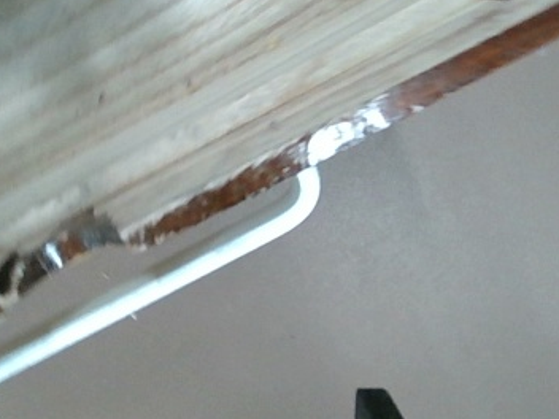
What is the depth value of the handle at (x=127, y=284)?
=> 22.3 centimetres
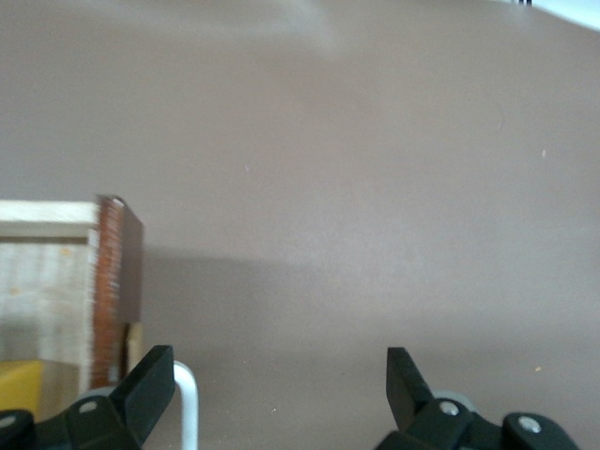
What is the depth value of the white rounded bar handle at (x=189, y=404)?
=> 32.2 centimetres
